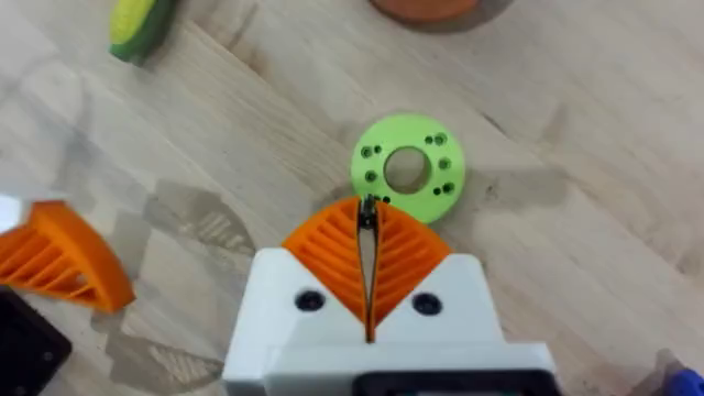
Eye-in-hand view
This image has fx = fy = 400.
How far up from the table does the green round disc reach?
It's 0.8 inches tall.
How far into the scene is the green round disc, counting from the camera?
Maybe 12.2 inches.
